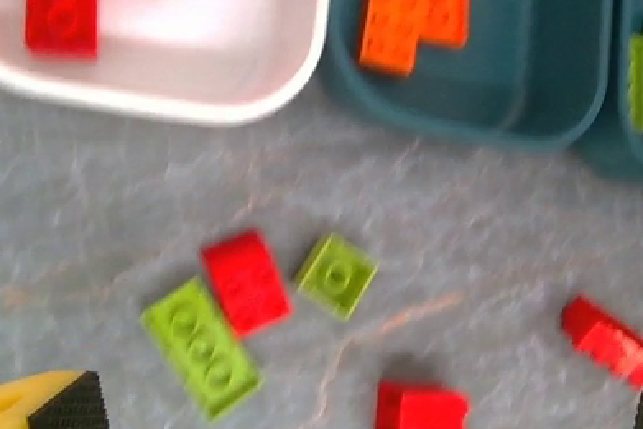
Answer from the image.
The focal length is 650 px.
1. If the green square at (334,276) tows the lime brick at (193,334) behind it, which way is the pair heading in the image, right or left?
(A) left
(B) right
B
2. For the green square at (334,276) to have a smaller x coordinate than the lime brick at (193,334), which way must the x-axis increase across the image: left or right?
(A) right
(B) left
B
